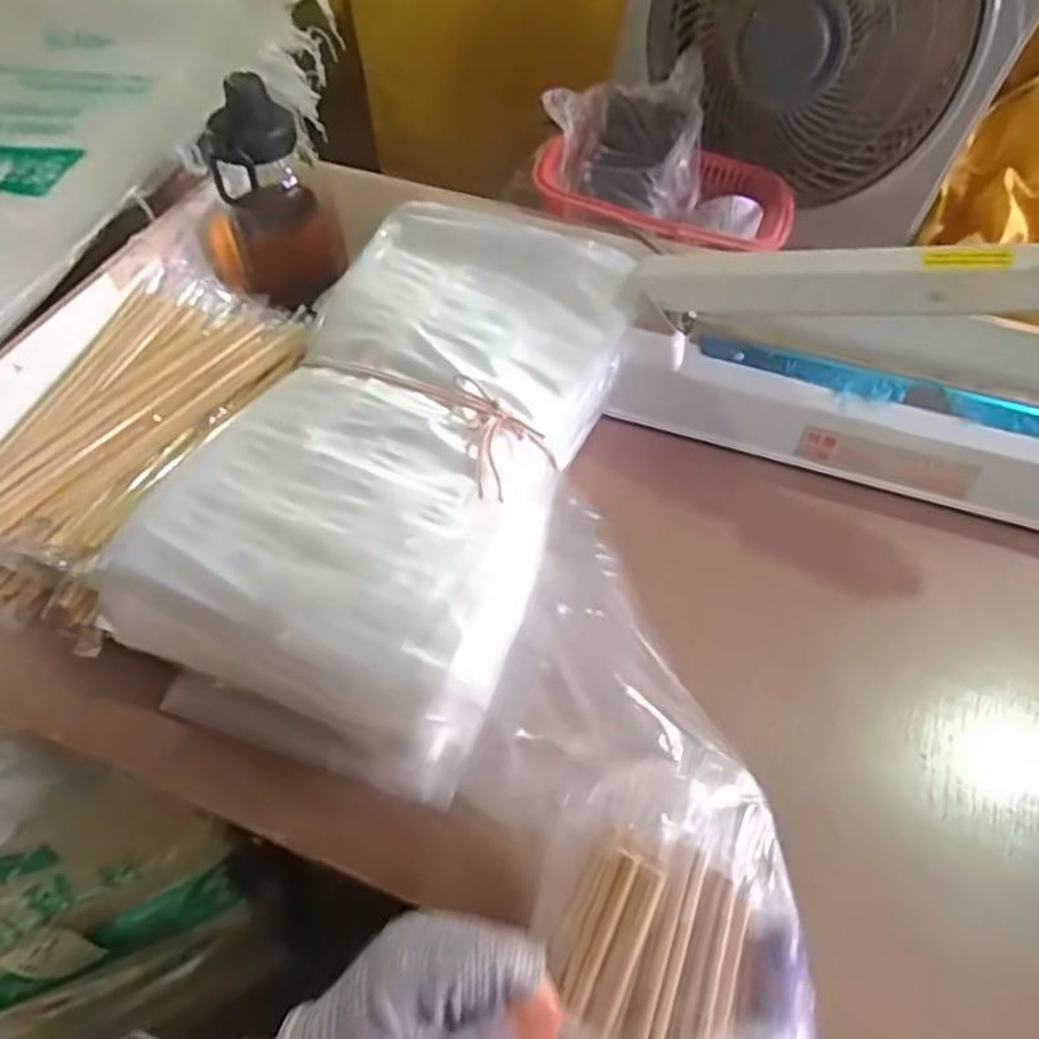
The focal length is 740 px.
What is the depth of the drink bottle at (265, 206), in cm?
61.3
